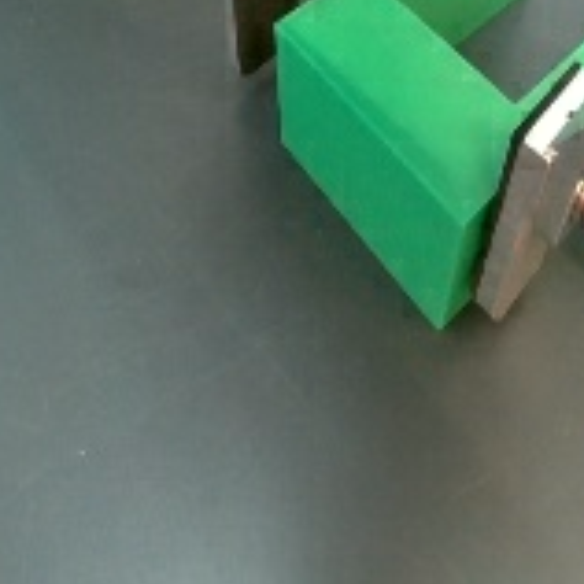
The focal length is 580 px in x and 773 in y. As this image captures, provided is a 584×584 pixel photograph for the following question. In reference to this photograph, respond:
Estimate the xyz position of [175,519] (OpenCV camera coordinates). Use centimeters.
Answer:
(-2.3, 3.4, 11.9)

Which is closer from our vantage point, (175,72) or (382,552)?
(382,552)

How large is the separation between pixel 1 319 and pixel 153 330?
0.119 ft

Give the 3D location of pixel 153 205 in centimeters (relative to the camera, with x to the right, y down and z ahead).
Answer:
(-3.6, -1.7, 15.4)

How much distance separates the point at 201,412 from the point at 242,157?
0.188ft

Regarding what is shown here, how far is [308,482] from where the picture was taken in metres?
0.121

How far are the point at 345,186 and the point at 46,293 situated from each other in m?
0.075

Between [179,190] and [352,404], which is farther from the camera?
[179,190]

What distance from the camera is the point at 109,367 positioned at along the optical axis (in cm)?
13.4

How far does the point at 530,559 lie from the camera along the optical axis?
0.112 m

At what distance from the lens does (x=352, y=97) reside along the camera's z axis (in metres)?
0.128

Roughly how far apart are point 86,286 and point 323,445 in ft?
0.213

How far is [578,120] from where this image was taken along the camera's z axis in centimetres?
9.8

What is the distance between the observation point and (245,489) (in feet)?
0.396

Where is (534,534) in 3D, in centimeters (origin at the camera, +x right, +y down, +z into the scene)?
(4.9, 3.6, 11.4)

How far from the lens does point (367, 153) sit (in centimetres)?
12.7

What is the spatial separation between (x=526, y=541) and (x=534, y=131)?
6.1 cm

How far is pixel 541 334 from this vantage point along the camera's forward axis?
0.436ft

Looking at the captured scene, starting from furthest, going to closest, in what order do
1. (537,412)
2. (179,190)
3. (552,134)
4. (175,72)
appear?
1. (175,72)
2. (179,190)
3. (537,412)
4. (552,134)

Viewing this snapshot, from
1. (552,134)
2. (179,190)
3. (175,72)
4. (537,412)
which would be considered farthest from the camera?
(175,72)

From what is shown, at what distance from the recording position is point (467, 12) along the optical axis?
0.180 metres

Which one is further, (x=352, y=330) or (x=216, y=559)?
(x=352, y=330)
